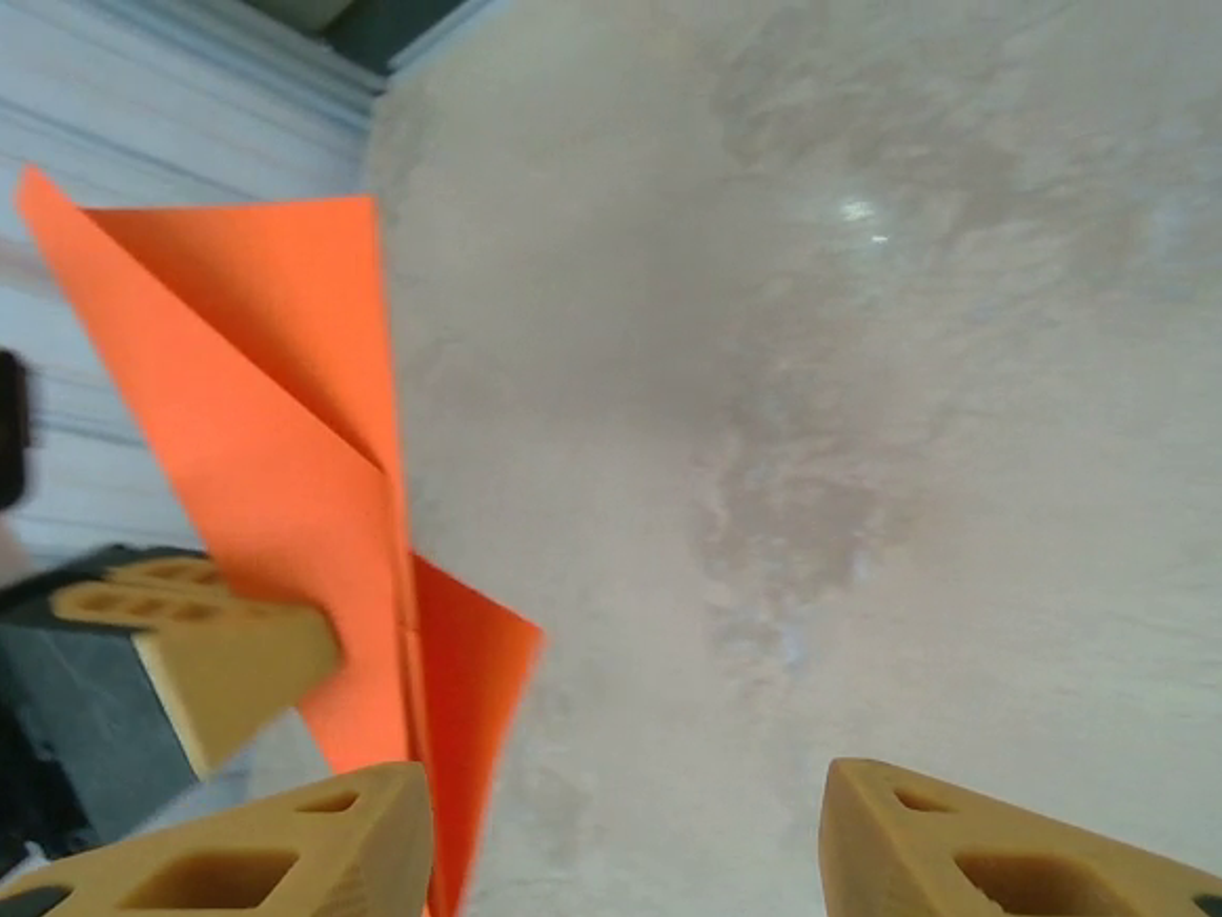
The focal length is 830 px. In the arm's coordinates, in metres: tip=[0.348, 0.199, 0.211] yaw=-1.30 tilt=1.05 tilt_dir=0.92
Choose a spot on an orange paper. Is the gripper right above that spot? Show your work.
Orange paper: pixel (236, 320)
Going straight down, the gripper lands at: (1161, 769)
Offset right in the image ≈ -0.105 m
Offset up in the image ≈ 0.097 m
Image right, in the arm's axes = (cos(yaw), sin(yaw)) = (cos(-1.30), sin(-1.30)) = (0.267, -0.964)
Image up, in the arm's axes = (-sin(yaw), cos(yaw)) = (0.964, 0.267)
Move = offset right · image right + offset up · image up = -0.105 · (0.267, -0.964) + 0.097 · (0.964, 0.267) = (0.065, 0.127) m
Goal = tip + move = (0.348, 0.199) + (0.065, 0.127) = (0.413, 0.326) m
Distance to move = √(0.065² + 0.127²) = 0.143 m
Lined up (within 0.02 m)? 0.143 ≥ 0.02, so no
